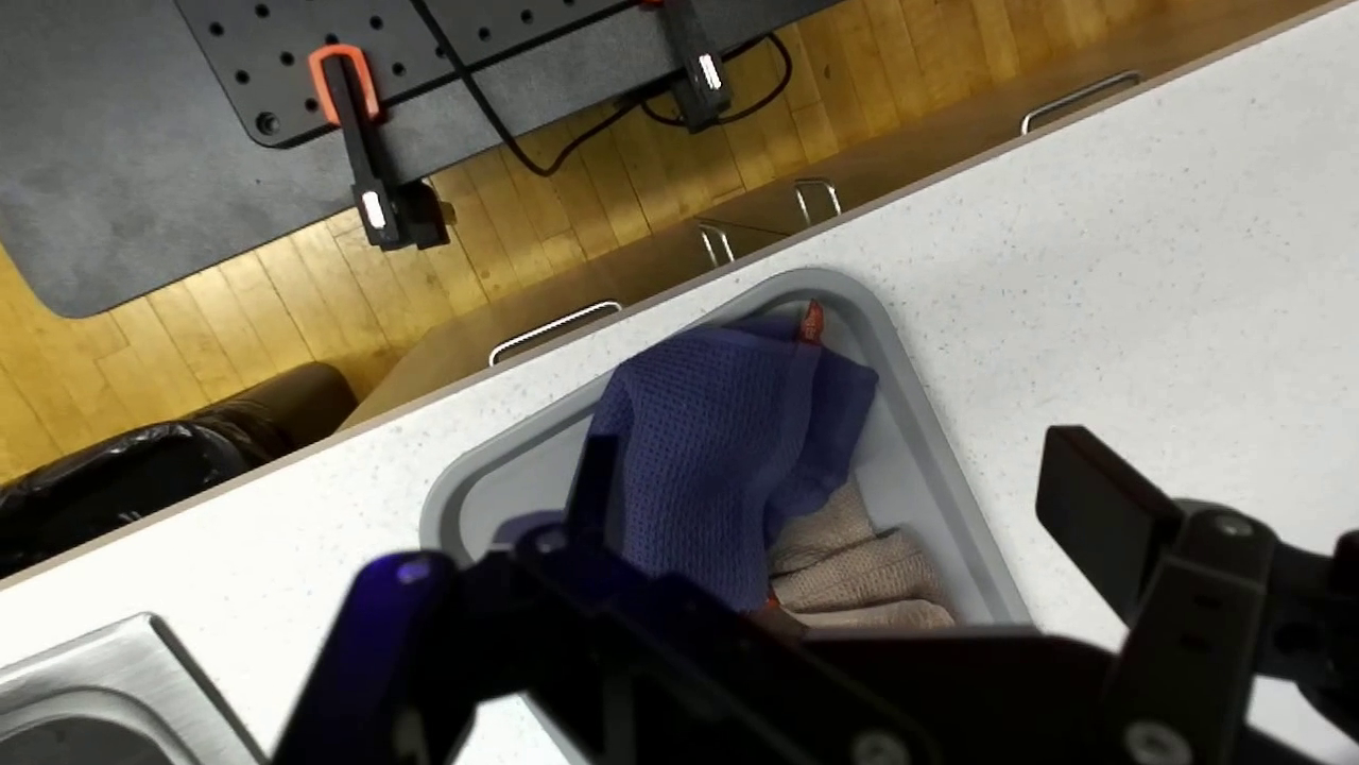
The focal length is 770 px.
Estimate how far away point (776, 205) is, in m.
0.945
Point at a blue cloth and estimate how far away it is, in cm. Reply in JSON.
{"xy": [734, 407], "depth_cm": 40.1}
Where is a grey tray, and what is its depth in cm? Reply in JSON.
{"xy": [506, 479], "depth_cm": 45.3}
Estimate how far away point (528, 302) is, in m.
1.078
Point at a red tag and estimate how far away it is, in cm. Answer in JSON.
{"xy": [813, 325], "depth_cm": 41.7}
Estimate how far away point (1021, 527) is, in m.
0.524
